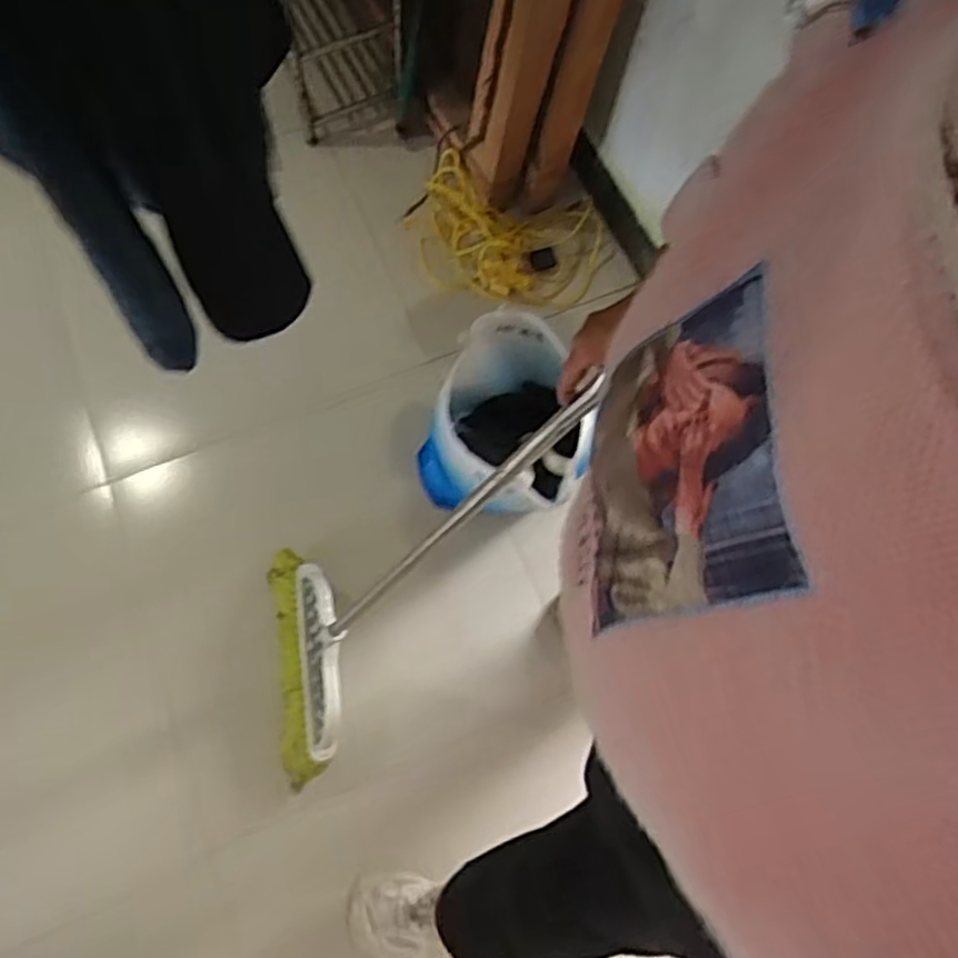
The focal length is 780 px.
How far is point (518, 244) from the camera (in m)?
1.383
